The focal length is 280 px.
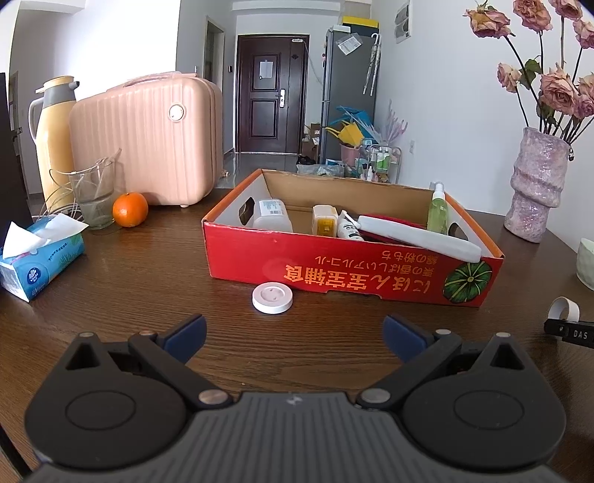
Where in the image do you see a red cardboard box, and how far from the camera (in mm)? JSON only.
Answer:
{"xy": [333, 266], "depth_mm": 270}

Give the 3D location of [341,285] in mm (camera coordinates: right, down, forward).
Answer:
(47, 39, 282)

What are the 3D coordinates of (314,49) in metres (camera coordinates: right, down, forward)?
(0.300, -3.178, 3.647)

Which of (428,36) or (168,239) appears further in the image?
(428,36)

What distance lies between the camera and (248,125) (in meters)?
4.353

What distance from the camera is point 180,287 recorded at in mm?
289

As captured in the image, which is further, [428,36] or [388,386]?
[428,36]

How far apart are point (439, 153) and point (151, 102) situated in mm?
1412

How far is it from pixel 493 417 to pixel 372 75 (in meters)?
3.114

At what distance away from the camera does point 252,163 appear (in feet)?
13.002

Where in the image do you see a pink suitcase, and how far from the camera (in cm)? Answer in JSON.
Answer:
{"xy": [149, 138], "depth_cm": 39.5}

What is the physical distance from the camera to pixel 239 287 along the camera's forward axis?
0.295 metres

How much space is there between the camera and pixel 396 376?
0.218ft

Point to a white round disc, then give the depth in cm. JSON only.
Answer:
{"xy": [272, 297], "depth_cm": 27.1}

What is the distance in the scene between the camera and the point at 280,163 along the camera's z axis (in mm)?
3980

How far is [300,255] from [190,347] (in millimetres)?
169

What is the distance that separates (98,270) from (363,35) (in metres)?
3.152

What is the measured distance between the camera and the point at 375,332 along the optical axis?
246mm

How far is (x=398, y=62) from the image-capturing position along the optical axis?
180.4 cm
